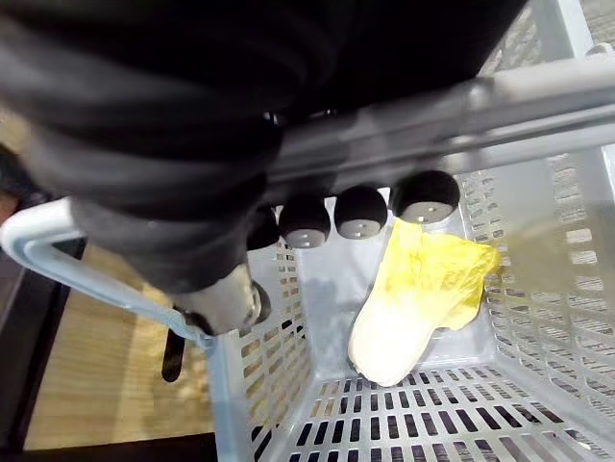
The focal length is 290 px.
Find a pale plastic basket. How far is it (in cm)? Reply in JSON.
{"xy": [279, 405], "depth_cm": 25.2}
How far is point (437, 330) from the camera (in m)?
0.32
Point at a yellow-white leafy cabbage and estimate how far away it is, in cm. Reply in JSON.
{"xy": [414, 297], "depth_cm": 29.2}
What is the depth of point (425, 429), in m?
0.23
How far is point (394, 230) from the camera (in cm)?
30.8
